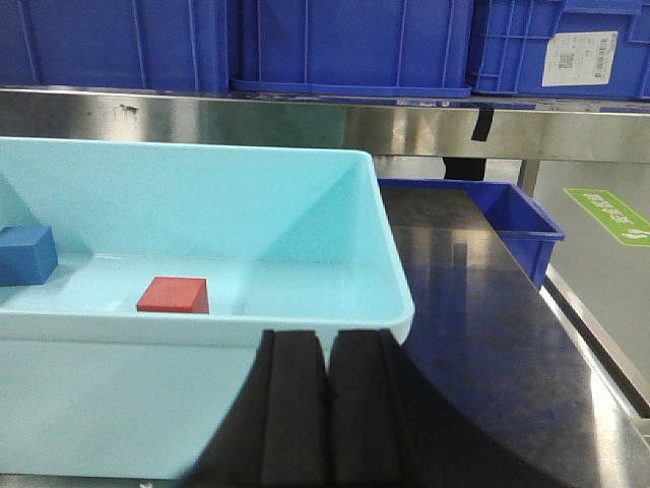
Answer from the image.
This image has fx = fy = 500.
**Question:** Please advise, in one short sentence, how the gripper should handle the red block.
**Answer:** The gripper should descend from above, close gently on two opposite sides of the block, and lift it clear of the tub's walls.

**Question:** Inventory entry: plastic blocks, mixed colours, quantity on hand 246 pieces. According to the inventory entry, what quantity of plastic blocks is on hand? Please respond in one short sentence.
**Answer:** The quantity on hand is 246 pieces.

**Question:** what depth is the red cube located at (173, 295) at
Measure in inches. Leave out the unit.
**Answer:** 12.6

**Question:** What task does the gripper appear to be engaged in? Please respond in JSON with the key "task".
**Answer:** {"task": "picking blocks from, or placing blocks into, a tub"}

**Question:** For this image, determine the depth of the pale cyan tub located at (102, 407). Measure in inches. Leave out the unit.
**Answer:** 8.5

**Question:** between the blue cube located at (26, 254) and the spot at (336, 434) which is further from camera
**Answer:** blue cube located at (26, 254)

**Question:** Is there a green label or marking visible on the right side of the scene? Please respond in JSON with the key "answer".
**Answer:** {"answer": "yes"}

